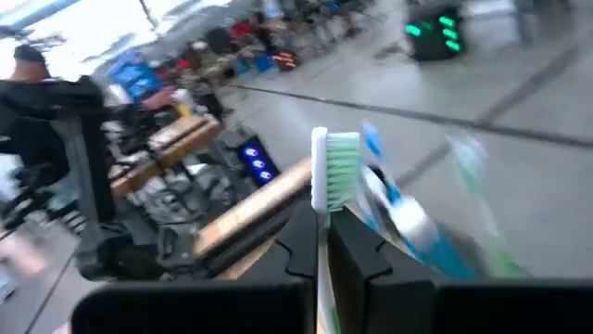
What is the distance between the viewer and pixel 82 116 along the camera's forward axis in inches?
18.07

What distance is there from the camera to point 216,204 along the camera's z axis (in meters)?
2.282

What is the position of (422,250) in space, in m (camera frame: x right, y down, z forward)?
(0.090, 0.060, 0.210)

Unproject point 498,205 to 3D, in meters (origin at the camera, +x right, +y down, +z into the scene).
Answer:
(0.945, 0.192, 1.382)

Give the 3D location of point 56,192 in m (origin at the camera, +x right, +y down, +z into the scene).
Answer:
(-1.346, 0.161, 1.683)

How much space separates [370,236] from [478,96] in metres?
2.611

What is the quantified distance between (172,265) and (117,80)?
313.6 centimetres

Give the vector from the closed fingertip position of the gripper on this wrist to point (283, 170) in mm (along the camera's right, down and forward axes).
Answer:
(-117, 36, 2645)

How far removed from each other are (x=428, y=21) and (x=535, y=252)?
2.588 m

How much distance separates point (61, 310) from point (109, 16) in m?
3.888

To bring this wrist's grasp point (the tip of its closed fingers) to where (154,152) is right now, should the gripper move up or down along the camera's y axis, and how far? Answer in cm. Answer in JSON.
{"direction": "up", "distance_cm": 8.5}

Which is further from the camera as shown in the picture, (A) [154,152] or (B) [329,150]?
(A) [154,152]

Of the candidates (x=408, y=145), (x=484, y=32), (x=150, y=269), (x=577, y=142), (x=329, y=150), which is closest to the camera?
(x=329, y=150)

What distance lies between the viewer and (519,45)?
2566 mm

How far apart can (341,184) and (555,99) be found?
232.8 centimetres

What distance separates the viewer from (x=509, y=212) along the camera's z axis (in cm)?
132.0

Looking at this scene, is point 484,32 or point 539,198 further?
point 484,32

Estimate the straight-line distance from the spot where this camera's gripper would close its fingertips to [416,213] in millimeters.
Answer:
125

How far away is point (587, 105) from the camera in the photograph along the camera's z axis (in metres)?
1.625

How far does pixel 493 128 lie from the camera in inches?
72.80

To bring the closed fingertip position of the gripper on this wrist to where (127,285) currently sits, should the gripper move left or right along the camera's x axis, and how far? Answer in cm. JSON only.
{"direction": "left", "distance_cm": 3.0}

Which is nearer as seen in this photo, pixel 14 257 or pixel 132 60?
pixel 132 60

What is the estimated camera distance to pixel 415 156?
78.97 inches

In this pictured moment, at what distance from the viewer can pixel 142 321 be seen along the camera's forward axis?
1.38 inches

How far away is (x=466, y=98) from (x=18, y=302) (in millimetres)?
4838

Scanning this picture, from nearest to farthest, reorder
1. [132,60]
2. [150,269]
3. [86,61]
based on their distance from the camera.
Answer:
[150,269] → [132,60] → [86,61]

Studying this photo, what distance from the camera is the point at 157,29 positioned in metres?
4.712
